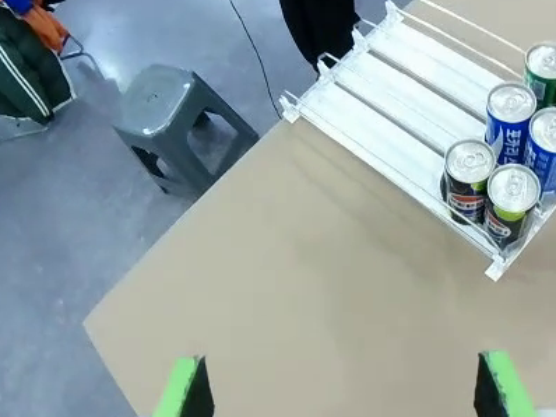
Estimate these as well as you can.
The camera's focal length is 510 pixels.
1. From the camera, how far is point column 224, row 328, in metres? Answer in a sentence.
I'd estimate 0.62 metres.
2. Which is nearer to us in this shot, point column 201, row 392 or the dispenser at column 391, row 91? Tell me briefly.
point column 201, row 392
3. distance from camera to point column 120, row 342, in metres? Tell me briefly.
About 0.67 metres from the camera.
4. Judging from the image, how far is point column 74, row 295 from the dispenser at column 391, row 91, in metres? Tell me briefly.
Close to 1.61 metres.
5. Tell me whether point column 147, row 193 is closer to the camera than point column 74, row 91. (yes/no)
Yes.
